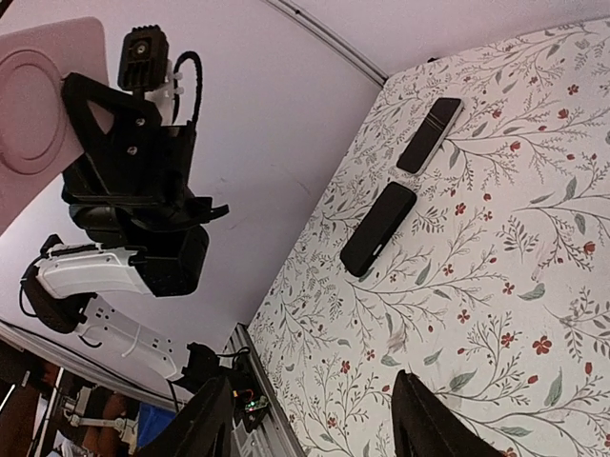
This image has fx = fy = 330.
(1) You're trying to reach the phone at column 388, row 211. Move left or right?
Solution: Right
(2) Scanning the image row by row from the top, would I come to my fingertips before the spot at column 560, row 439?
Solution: Yes
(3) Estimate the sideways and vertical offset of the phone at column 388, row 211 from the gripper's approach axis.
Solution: Right 4.7 in, down 3.6 in
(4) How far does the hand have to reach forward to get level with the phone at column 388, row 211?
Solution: Approximately 14.6 in
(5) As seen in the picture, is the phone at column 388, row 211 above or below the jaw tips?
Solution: Above
